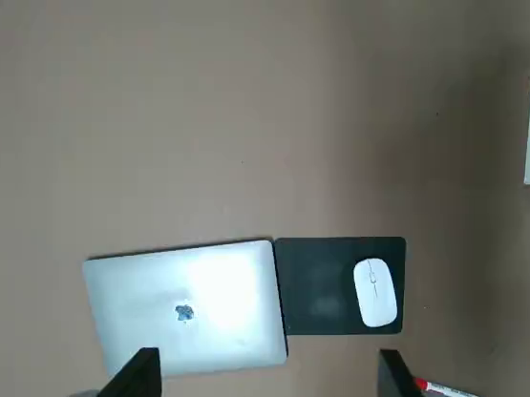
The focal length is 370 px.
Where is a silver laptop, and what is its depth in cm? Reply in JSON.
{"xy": [201, 304], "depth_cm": 59.4}
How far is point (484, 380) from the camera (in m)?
0.626
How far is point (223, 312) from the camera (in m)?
0.596
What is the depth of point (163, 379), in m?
0.630
